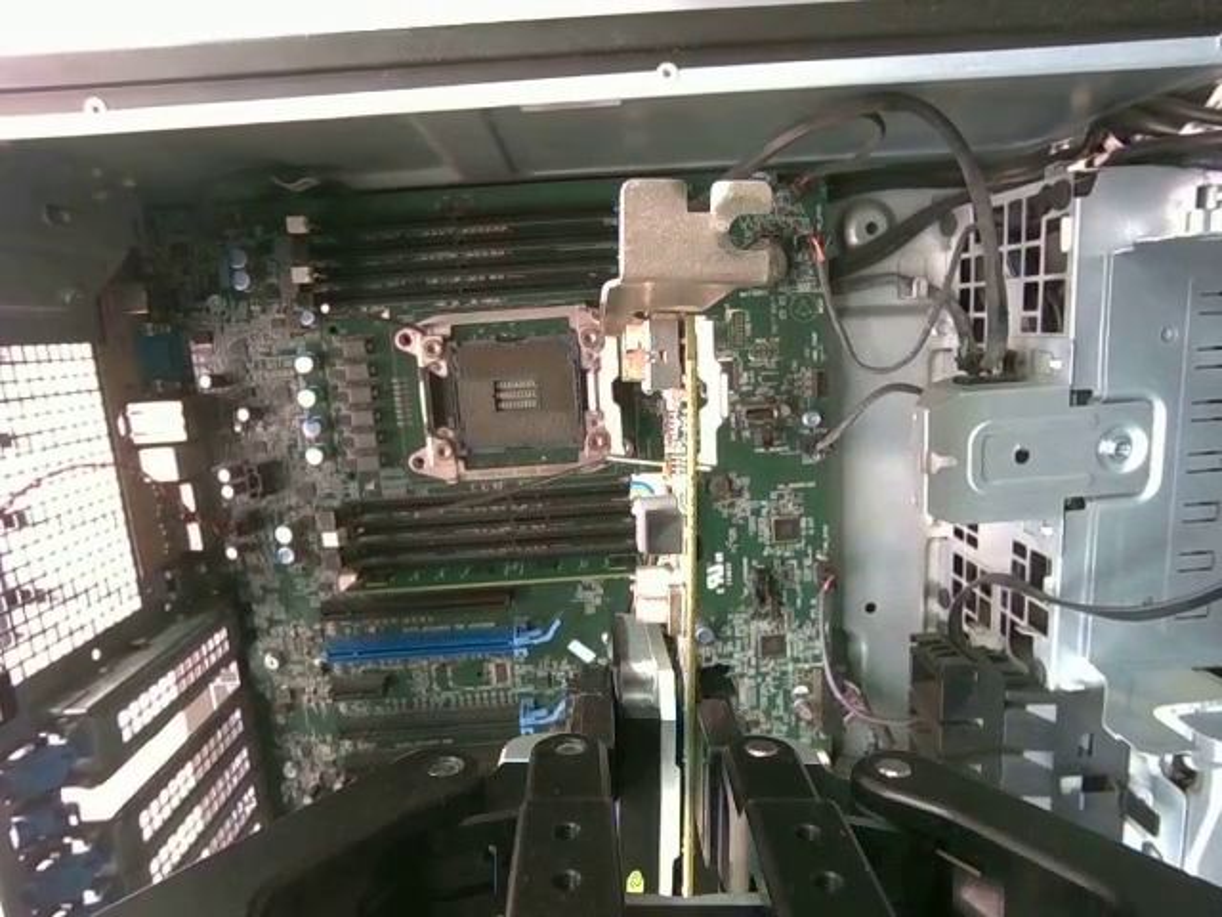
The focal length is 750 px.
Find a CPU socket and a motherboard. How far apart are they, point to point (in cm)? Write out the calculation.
CPU socket: pixel (516, 400), depth ~ 34.1 cm
Motherboard: pixel (440, 486), depth ~ 34.9 cm
Offset in the image plane ~ 5.3 cm
Depth offset = 34.9 - 34.1 = 0.8 cm
Total distance = sqrt(offset in the image plane**2 + depth offset**2) = sqrt(5.3**2 + 0.8**2) = 5.4 cm
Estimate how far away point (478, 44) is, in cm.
17.8
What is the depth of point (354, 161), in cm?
28.9
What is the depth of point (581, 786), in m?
0.095
